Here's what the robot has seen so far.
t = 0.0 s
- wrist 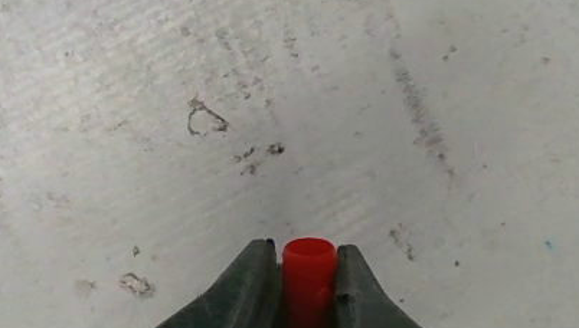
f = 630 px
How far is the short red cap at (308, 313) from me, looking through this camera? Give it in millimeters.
120
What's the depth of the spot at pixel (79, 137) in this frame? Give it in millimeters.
202
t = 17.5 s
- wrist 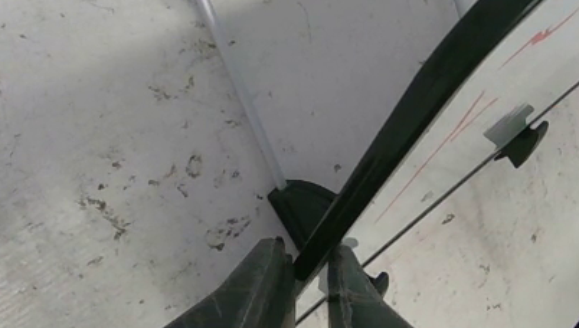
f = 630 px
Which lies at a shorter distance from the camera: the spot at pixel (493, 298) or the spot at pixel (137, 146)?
spot at pixel (137, 146)
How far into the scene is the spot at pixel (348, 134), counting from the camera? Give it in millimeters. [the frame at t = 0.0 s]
207
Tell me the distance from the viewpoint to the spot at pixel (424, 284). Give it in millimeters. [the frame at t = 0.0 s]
215
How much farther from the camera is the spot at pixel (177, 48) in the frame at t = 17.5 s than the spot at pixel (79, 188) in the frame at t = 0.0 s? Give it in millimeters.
39
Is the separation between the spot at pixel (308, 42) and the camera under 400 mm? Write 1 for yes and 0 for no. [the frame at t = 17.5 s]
1
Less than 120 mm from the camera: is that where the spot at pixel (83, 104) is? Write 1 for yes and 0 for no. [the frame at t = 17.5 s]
0
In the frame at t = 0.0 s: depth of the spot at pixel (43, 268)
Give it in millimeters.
206
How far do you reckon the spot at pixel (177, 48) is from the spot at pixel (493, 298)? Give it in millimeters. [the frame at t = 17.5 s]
259
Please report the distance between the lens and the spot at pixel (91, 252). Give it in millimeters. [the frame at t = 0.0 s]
207
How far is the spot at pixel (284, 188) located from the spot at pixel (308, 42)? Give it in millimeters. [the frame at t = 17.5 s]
67
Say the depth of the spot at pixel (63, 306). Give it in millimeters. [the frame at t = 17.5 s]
223
